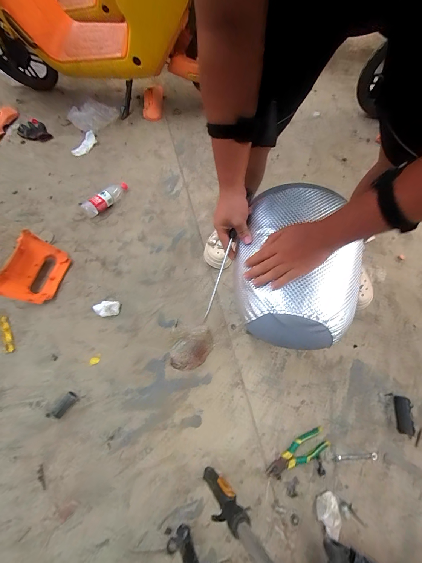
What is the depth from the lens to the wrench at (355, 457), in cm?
66.3
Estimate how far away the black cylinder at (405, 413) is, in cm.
69.2
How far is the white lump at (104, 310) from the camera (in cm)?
85.7
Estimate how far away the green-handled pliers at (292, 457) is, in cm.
66.4
